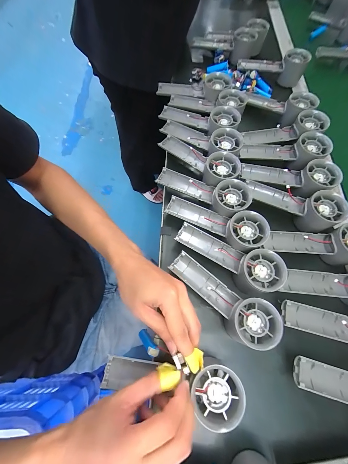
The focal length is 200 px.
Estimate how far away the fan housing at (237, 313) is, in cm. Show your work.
Edge pixels: (168, 267), (282, 336)
Physical span ≈ 19.0 cm
Span in pixels = √((282 − 168)² + (336 − 267)²) = 133 px
Depth = focal length × physical span ÷ span in pixels = 200 × 19.0 ÷ 133 = 28.6 cm
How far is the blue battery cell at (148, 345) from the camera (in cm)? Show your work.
Edge pixels: (141, 330), (156, 357)
Physical span ≈ 4.3 cm
Span in pixels = √((156 − 141)² + (357 − 330)²) = 31 px
Depth = focal length × physical span ÷ span in pixels = 200 × 4.3 ÷ 31 = 27.7 cm
